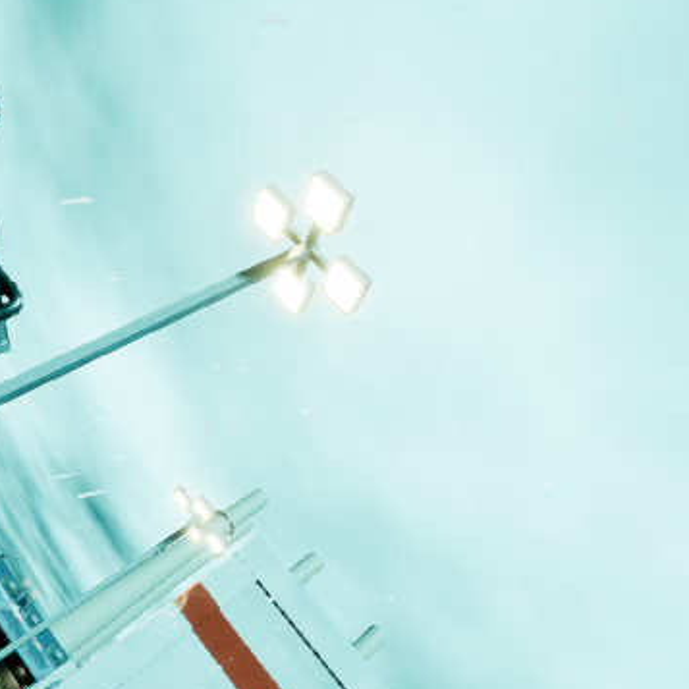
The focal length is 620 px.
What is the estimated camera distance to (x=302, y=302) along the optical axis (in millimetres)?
10917

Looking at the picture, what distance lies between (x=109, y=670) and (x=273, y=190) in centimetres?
1270

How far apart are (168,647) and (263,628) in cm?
287

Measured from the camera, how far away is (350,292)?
10089 mm

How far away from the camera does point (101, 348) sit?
7755 millimetres

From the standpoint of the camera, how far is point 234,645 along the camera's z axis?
1623 centimetres

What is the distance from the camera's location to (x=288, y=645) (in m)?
16.8

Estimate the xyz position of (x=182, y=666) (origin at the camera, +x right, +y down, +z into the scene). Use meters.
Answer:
(-4.46, 8.88, 15.34)

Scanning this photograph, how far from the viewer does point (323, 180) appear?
960cm

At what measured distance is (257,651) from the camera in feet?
53.7

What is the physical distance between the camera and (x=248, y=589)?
686 inches

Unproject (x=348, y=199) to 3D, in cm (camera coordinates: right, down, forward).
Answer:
(-6, -199, 952)

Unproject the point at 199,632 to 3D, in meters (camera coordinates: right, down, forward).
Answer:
(-4.13, 8.19, 16.11)

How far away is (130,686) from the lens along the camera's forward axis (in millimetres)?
14538

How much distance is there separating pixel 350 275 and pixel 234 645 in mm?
11877
